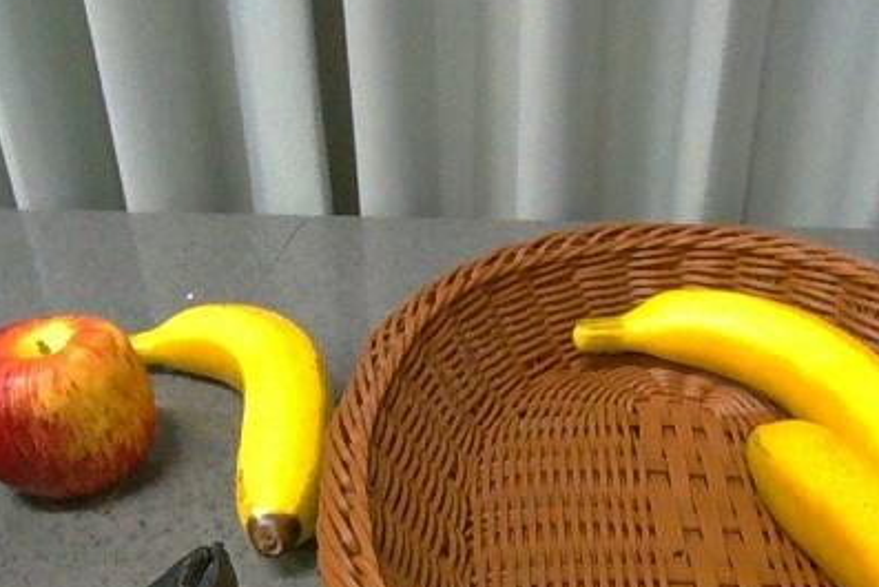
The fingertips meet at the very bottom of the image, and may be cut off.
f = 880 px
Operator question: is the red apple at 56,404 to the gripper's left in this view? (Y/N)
Y
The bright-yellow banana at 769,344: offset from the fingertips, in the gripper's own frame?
right by 11.2 cm, down by 11.6 cm and forward by 26.3 cm
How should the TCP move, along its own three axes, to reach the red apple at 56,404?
left by 17.2 cm, down by 10.7 cm and forward by 20.0 cm
